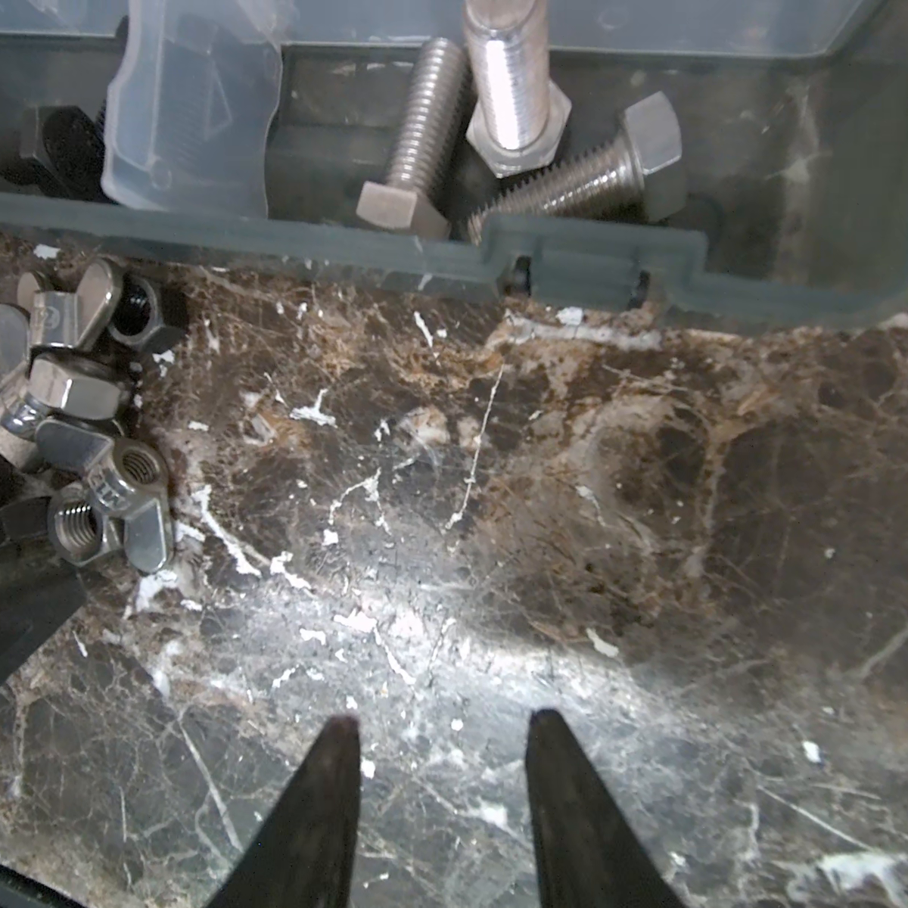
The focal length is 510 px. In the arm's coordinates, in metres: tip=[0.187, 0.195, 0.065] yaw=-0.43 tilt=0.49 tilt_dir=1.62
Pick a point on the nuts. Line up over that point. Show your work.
Nuts: at (73, 394)
Going straight down, the gripper lands at: (486, 627)
Gap right in the picture ≈ -0.119 m
Gap up in the picture ≈ 0.064 m
Picture right, in the arm's axes = (cos(yaw), sin(yaw)) = (cos(-0.43), sin(-0.43)) = (0.909, -0.417)
Picture up, in the arm's axes = (-sin(yaw), cos(yaw)) = (0.417, 0.909)
Move = gap right · picture right + gap up · picture up = -0.119 · (0.909, -0.417) + 0.064 · (0.417, 0.909) = (-0.081, 0.108) m
Goal = tip + move = (0.187, 0.195) + (-0.081, 0.108) = (0.106, 0.303) m
Length of the move = √((-0.081)² + 0.108²) = 0.135 m
Lined up before moving (within 0.02 m)? 0.135 ≥ 0.02, so no
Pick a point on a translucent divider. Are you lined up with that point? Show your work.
Translucent divider: at (191, 118)
Going straight down, the gripper lands at: (486, 627)
Gap right in the picture ≈ -0.062 m
Gap up in the picture ≈ 0.122 m
Picture right, in the arm's axes = (cos(yaw), sin(yaw)) = (cos(-0.43), sin(-0.43)) = (0.909, -0.417)
Picture up, in the arm's axes = (-sin(yaw), cos(yaw)) = (0.417, 0.909)
Move = gap right · picture right + gap up · picture up = -0.062 · (0.909, -0.417) + 0.122 · (0.417, 0.909) = (-0.005, 0.137) m
Goal = tip + move = (0.187, 0.195) + (-0.005, 0.137) = (0.182, 0.332) m
Length of the move = √((-0.005)² + 0.137²) = 0.137 m
Lined up (within 0.02 m)? 0.137 ≥ 0.02, so no
